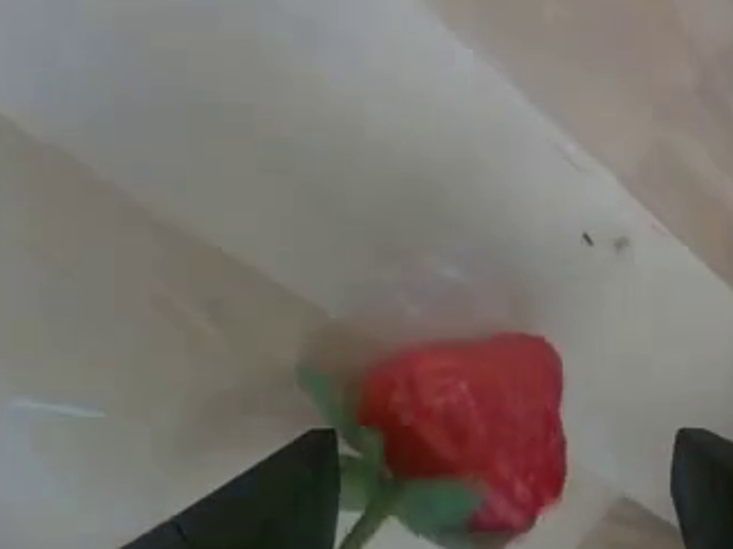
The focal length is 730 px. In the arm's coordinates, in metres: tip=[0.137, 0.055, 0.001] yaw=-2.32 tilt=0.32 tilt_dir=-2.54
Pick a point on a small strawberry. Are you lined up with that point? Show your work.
Small strawberry: pixel (460, 397)
Where the gripper would land: (511, 457)
Error right in the image ~ -0.007 m
Error up in the image ~ 0.009 m
Image right, in the arm's axes = (cos(yaw), sin(yaw)) = (cos(-2.32), sin(-2.32)) = (-0.681, -0.732)
Image up, in the arm's axes = (-sin(yaw), cos(yaw)) = (0.732, -0.681)
Move = error right * image right + error up * image up = -0.007 * (-0.681, -0.732) + 0.009 * (0.732, -0.681) = (0.011, -0.001) m
New position = tip + move = (0.137, 0.055) + (0.011, -0.001) = (0.148, 0.054) m
Length of the move = sqrt(0.011**2 + (-0.001)**2) = 0.011 m
Lined up (within 0.02 m)? 0.011 < 0.02, so yes
